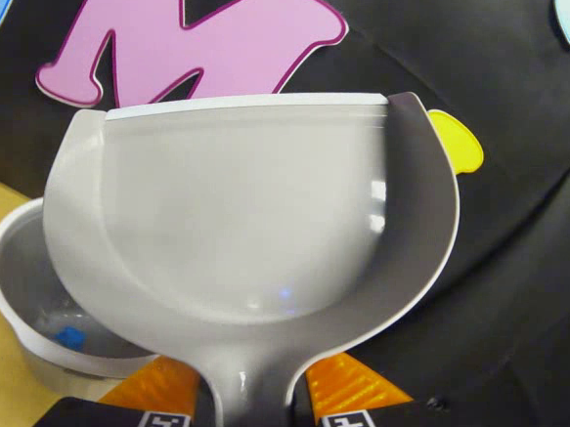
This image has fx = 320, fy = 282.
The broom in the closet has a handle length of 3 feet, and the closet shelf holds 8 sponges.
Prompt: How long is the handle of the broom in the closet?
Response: The broom's handle is 3 feet long.

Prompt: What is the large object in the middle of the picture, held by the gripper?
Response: It is a dustpan.

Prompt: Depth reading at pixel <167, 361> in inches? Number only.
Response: 4.2

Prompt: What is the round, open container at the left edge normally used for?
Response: Holding trash

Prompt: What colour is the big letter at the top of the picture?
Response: The big letter is pinkish purple.

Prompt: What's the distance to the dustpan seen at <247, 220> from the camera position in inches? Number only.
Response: 6.2

